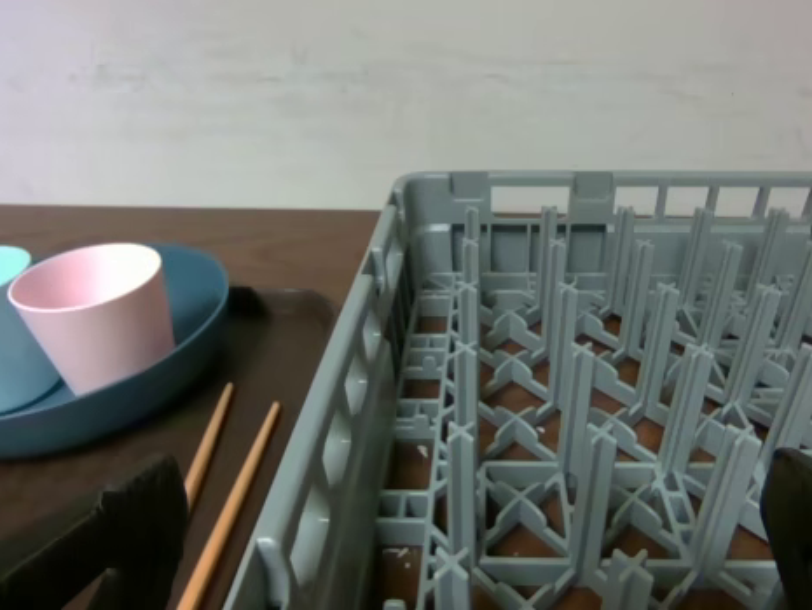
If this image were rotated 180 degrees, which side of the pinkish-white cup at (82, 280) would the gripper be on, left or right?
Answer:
left
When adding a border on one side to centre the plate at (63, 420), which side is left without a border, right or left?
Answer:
right
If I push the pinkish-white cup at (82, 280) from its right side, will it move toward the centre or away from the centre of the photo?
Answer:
away from the centre
